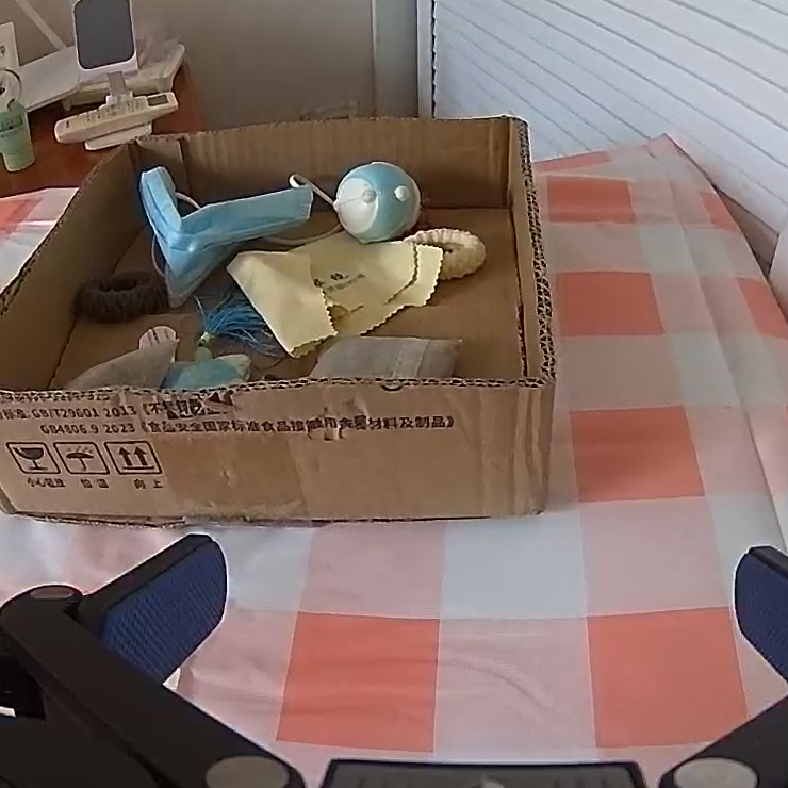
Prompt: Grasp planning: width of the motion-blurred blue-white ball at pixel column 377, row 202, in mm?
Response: 48 mm

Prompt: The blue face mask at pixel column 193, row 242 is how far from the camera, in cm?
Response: 39.0 cm

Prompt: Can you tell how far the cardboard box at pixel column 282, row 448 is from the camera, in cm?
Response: 29.0 cm

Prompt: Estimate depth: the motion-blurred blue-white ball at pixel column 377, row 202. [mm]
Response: 433 mm

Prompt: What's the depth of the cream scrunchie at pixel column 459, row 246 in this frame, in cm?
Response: 44.4 cm

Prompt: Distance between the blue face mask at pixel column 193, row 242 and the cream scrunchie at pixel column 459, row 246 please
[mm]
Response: 147 mm

